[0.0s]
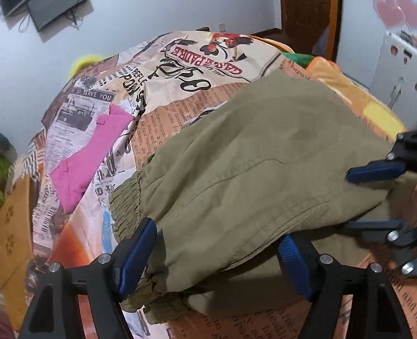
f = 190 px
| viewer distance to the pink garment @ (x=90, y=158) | 36 centimeters |
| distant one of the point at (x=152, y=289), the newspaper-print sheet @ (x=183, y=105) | The newspaper-print sheet @ (x=183, y=105) |
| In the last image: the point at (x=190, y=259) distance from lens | 11 centimeters |
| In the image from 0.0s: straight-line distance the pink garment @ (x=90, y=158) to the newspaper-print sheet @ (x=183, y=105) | 23 centimeters |
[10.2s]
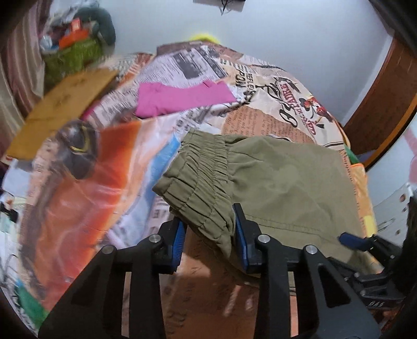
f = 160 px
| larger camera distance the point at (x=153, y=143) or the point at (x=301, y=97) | The point at (x=301, y=97) |
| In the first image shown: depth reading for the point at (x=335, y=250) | 11 centimeters |
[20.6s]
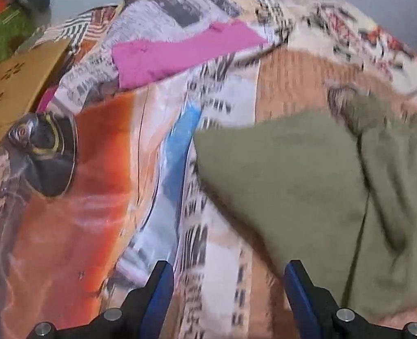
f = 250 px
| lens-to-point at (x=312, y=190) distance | 16 centimeters |
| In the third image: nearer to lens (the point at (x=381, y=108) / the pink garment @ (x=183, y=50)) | The point at (x=381, y=108) |
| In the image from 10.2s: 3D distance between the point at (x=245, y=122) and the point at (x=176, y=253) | 31 centimeters |
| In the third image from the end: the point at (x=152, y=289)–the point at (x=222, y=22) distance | 200 centimeters |
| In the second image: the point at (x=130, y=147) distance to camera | 26 centimeters |
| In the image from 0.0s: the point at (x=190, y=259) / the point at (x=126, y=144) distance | 27 centimeters |
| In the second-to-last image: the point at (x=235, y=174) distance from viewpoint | 18 centimeters |
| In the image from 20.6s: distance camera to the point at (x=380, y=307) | 10 centimeters |
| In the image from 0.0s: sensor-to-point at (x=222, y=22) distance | 143 centimeters |
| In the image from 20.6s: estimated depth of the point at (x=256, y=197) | 16 centimeters |
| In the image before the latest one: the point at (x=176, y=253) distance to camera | 8 centimeters |
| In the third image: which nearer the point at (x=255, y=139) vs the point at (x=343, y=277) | The point at (x=343, y=277) |
